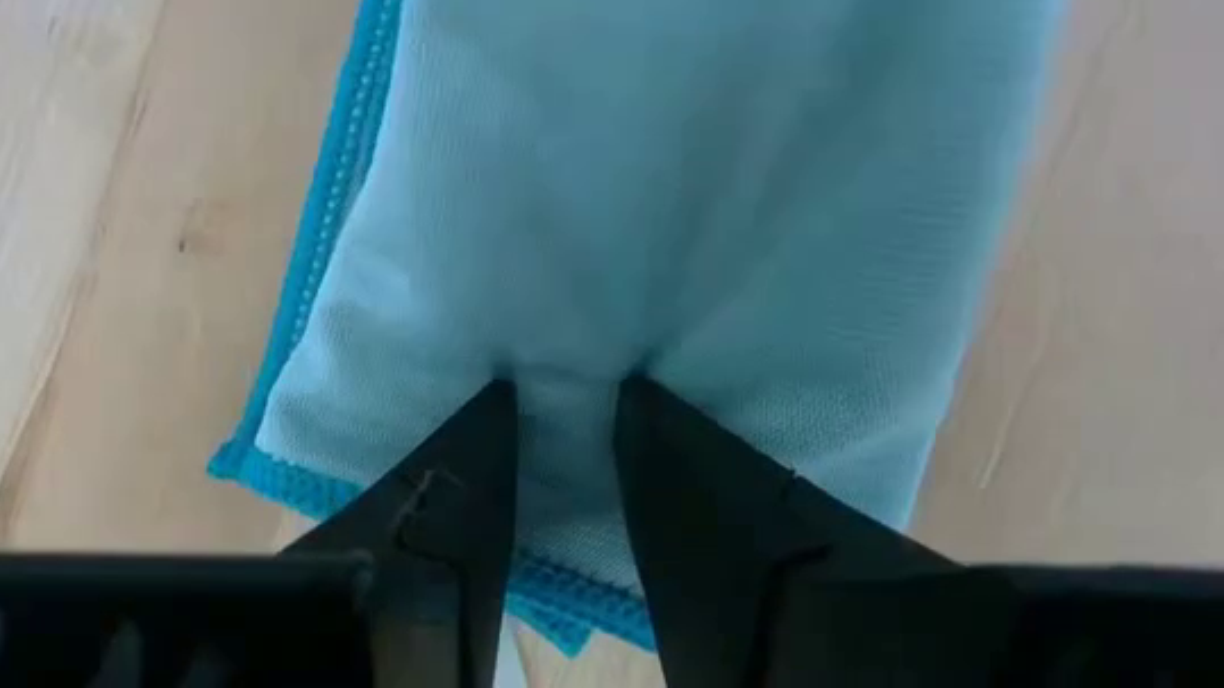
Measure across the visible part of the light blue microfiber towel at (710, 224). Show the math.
True size ≈ 9.3 cm
Opposite edges: (337, 106), (973, 308)
Size in the image = √((973 - 337)² + (308 - 106)²) = 667 px
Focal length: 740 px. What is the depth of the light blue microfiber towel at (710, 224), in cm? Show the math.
Depth = focal length × true size / size in the image = 740 × 9.3 / 667 = 10.3 cm
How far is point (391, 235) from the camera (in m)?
0.11
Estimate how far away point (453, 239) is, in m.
0.10
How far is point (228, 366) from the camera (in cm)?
11.4
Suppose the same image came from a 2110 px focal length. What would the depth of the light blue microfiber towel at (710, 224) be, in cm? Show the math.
Depth = focal length × true size / size in the image = 2110 × 9.3 / 667 = 29.4 cm
